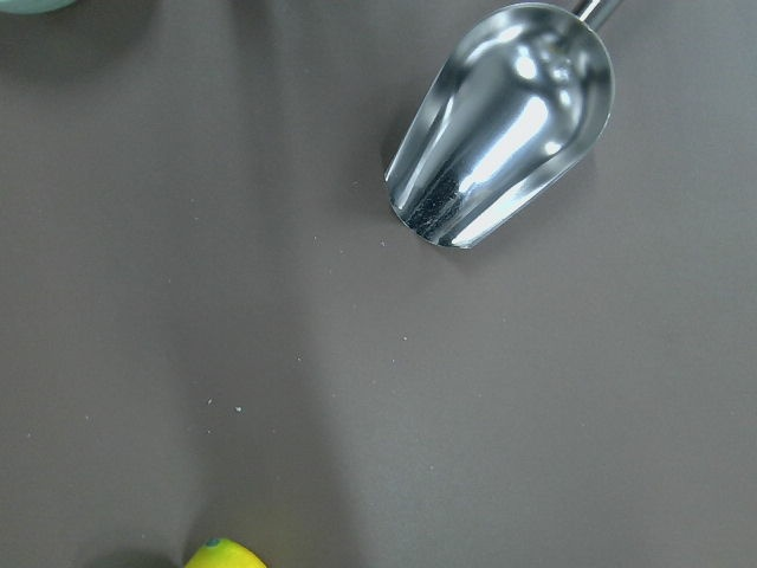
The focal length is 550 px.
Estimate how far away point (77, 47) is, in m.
0.35
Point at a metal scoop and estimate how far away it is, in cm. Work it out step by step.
Position in the image: (503, 124)
Endpoints: (444, 63), (578, 162)
Size in pixels = sqrt((578 - 444)^2 + (162 - 63)^2) = 167 px
True size ≈ 10.0 cm
Depth = focal length * true size / size in pixels = 550 * 10.0 / 167 = 32.9 cm
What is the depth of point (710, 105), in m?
0.35
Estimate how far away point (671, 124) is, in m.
0.35
